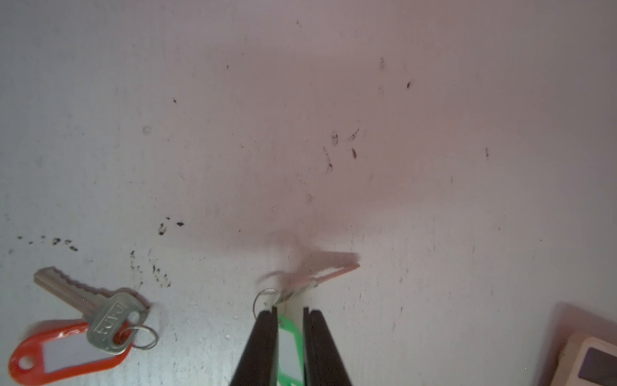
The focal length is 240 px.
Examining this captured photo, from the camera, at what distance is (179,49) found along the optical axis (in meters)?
0.121

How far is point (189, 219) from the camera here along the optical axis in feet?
0.413

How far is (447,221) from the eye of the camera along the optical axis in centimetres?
16.5

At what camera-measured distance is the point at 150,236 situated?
0.399 ft

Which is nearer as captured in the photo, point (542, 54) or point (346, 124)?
point (346, 124)

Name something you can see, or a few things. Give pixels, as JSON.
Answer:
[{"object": "calculator", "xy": [608, 373]}, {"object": "green-tagged key", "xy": [289, 349]}]

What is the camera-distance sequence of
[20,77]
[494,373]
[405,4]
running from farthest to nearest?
[494,373] > [405,4] > [20,77]

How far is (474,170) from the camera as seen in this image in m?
0.169

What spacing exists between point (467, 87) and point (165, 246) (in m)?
0.204

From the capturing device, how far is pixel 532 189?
0.182 m

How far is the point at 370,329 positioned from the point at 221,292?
9.2cm

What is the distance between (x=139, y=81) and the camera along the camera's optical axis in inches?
4.61

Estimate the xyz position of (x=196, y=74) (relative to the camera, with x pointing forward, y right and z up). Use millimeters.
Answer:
(124, -59, 58)

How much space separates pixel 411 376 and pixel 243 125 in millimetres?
178

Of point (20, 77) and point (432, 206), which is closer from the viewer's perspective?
point (20, 77)

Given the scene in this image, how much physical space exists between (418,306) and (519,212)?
96 mm

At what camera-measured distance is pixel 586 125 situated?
192 millimetres

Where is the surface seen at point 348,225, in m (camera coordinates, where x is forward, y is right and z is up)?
(0.148, 0.023, -0.018)
